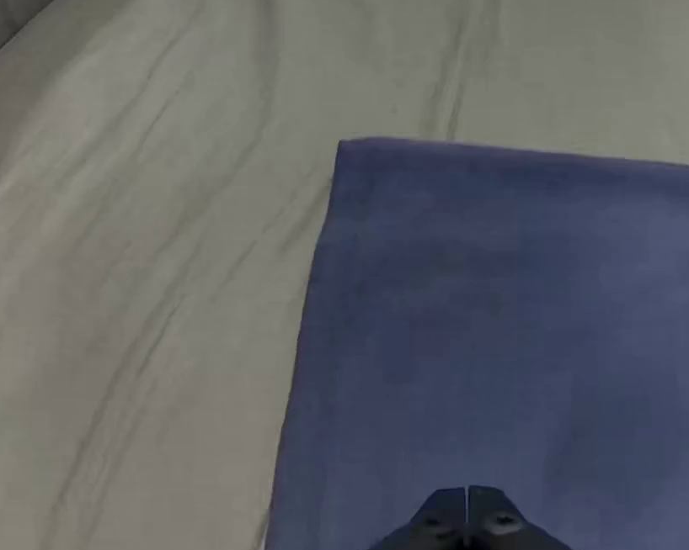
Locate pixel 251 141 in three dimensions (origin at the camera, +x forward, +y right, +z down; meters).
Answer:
(0.283, -0.058, -0.079)

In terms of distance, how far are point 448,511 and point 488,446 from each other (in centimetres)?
8.7

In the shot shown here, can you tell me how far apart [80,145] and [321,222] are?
0.672 ft

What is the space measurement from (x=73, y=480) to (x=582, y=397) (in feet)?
0.743

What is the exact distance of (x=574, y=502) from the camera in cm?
15.3

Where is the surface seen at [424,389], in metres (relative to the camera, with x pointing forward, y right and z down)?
(0.189, 0.031, 0.047)

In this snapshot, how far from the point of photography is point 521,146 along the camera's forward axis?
0.255m

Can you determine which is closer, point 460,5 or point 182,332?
point 182,332

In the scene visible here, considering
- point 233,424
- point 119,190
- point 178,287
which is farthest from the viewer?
point 119,190

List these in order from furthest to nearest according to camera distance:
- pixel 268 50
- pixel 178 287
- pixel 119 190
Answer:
pixel 268 50
pixel 119 190
pixel 178 287

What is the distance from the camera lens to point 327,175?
0.259 meters

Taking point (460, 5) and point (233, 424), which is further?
point (460, 5)

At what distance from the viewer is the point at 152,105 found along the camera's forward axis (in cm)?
32.2

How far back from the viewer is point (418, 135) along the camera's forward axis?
26.8 centimetres

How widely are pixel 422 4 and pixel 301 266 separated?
0.270 m

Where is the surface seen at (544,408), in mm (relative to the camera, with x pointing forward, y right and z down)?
(175, 79, 54)

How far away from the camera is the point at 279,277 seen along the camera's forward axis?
22.7cm

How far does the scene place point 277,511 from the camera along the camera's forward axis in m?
0.170

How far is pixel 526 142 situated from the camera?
257mm

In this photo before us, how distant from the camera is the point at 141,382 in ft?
0.682

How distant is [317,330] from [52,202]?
0.211 m

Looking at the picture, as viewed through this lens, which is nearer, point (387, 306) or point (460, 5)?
point (387, 306)

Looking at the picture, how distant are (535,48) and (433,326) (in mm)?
244
